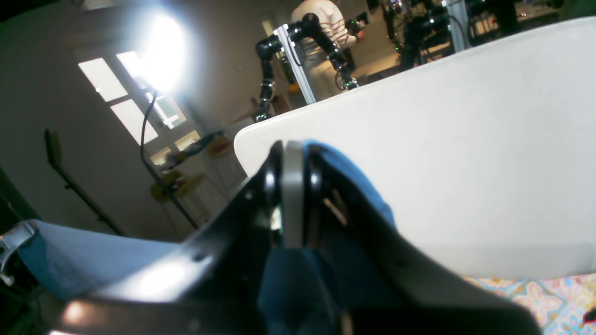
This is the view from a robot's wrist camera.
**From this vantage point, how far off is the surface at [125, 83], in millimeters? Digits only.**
2682

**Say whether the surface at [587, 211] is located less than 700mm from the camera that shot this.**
yes

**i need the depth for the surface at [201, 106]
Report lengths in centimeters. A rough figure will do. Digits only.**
317

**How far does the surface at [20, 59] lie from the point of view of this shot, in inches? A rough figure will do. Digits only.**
84

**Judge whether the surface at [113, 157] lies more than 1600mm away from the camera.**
yes

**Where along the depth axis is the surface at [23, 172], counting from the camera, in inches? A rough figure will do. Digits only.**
82

